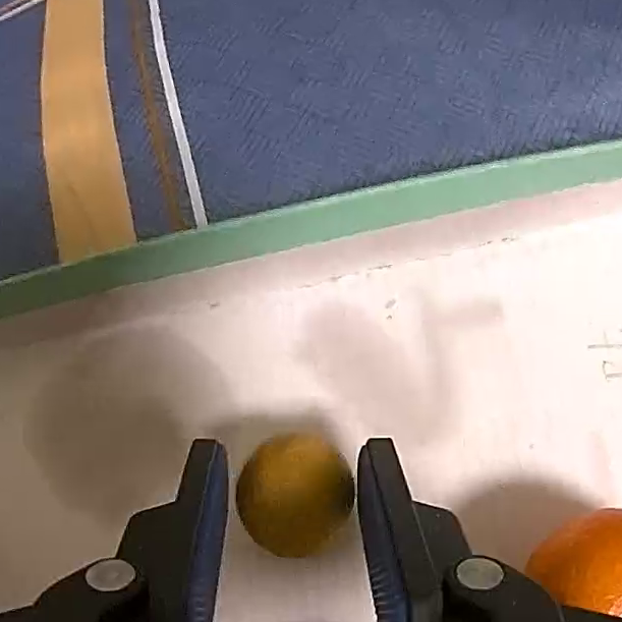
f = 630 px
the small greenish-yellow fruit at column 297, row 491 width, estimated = 2.4 cm
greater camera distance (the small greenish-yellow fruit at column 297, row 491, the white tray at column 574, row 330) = the white tray
